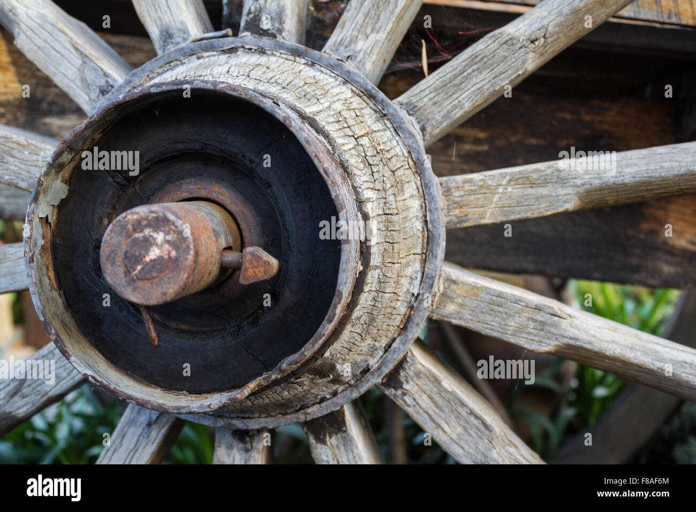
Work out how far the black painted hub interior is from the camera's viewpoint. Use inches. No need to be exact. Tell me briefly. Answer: Depth: 22 inches.
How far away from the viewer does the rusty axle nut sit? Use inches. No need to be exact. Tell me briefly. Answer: About 19 inches.
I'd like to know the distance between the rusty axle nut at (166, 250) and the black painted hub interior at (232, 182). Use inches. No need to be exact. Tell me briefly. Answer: Looks like 3 inches.
